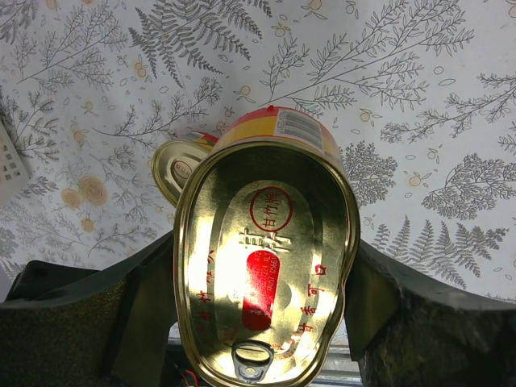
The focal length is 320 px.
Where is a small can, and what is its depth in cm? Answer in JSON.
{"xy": [268, 225], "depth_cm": 11.9}
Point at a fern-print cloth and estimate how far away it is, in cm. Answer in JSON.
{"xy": [409, 80], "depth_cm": 24.6}
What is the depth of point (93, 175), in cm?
36.9
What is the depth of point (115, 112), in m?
0.327
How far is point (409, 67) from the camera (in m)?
0.242
